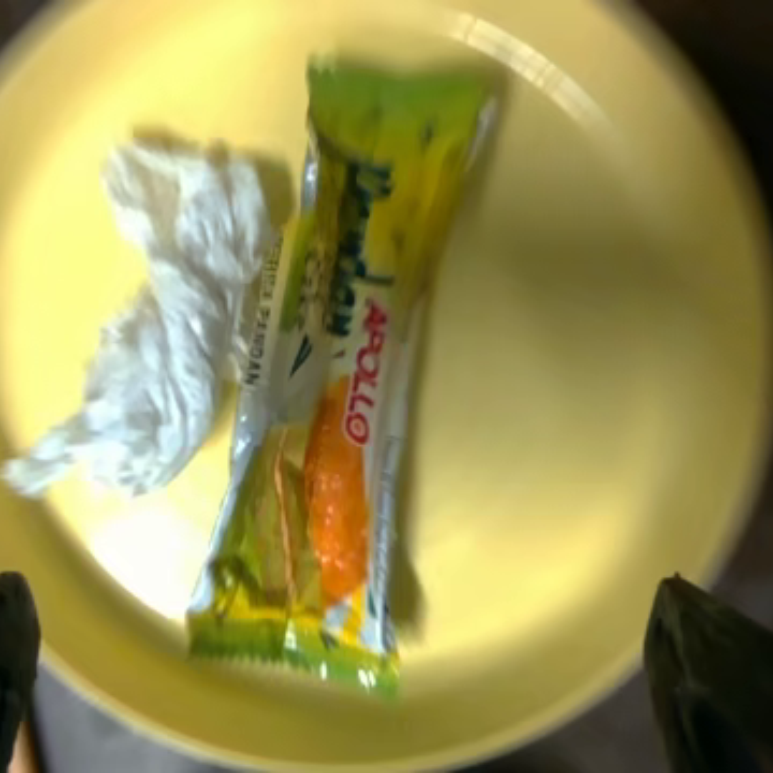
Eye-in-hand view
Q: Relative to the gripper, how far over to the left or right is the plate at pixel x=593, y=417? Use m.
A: right 0.059
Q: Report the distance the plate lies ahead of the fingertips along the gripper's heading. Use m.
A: 0.071
